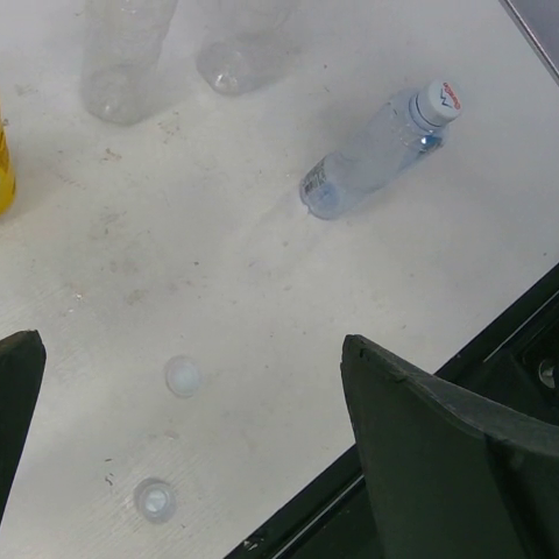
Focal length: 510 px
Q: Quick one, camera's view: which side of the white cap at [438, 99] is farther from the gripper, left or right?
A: right
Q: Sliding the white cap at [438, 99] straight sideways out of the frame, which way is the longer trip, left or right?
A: left
